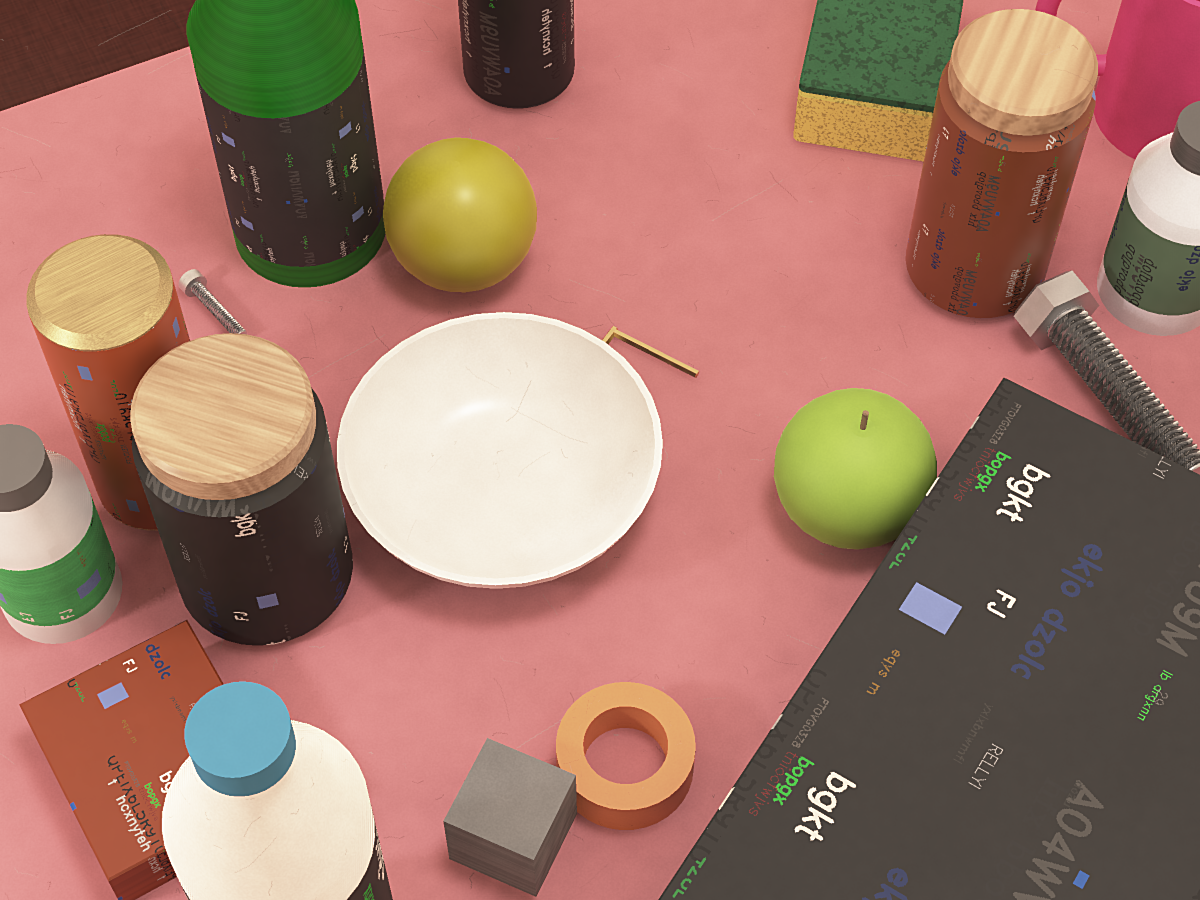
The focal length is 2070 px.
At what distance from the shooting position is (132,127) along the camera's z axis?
97.2cm

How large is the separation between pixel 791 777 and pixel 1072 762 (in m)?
0.100

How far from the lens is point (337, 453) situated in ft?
2.731

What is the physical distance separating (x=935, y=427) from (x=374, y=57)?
0.329 meters

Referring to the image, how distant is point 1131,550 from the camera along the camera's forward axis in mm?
786

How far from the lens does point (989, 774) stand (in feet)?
2.414

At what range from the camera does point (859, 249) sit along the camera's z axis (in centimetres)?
93.2

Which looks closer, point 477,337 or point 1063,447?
point 1063,447

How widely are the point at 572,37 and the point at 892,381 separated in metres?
0.224

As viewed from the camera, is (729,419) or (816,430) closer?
(816,430)

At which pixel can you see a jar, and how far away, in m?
(1000, 161), 0.819 m

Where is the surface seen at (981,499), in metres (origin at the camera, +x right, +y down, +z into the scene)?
(0.147, 0.019, 0.798)

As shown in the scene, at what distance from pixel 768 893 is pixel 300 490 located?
0.217 m

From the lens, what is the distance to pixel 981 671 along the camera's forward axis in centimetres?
75.8

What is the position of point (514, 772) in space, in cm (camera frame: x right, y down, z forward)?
(-3.1, 11.7, 75.4)

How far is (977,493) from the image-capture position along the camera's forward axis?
0.800 metres

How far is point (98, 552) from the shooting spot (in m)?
0.800

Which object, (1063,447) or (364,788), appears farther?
(1063,447)
